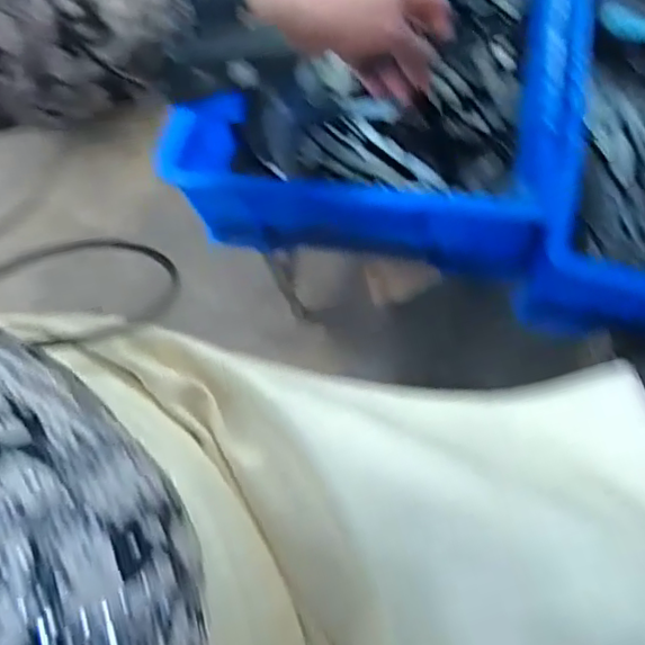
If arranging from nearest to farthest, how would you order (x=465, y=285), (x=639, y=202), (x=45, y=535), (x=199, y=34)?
(x=45, y=535), (x=199, y=34), (x=639, y=202), (x=465, y=285)

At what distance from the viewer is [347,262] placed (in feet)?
4.19

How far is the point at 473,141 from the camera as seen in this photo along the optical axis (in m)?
0.64

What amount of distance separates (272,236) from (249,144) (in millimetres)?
83

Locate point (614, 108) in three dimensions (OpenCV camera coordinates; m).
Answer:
(0.286, -0.210, 0.607)

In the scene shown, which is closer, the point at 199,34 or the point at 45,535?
the point at 45,535

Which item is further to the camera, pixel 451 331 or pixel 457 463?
pixel 451 331

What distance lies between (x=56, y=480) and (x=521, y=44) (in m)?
0.58

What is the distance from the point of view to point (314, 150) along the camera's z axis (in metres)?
0.62

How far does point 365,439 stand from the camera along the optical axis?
39.5 centimetres

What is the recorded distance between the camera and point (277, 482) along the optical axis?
1.289 ft

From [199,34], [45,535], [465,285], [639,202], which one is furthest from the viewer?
[465,285]

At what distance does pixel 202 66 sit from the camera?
0.37 metres

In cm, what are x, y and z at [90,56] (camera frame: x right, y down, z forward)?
(-11.4, -13.4, 35.0)

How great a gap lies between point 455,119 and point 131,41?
1.193ft

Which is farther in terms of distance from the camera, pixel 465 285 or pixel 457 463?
pixel 465 285

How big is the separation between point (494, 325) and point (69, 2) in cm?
99.0

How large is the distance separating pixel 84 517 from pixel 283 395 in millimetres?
211

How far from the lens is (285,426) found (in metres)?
0.39

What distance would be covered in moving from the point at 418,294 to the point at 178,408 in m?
0.90

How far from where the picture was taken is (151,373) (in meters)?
0.39

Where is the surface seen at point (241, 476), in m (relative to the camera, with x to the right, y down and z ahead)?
(-0.042, 0.085, 0.394)

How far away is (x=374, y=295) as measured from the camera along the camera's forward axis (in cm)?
127.0
